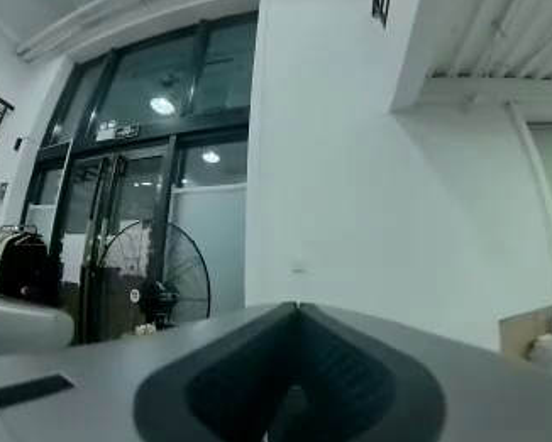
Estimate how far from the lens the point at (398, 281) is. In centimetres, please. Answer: I'd estimate 153.4 centimetres.
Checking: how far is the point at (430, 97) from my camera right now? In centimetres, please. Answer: Depth: 164.2 centimetres.
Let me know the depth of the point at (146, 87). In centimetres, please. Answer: Depth: 302.1 centimetres.
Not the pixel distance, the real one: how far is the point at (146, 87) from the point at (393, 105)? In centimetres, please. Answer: Roughly 314.2 centimetres.
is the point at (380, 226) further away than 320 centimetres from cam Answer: no
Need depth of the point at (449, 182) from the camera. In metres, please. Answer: Estimated at 1.571 metres.
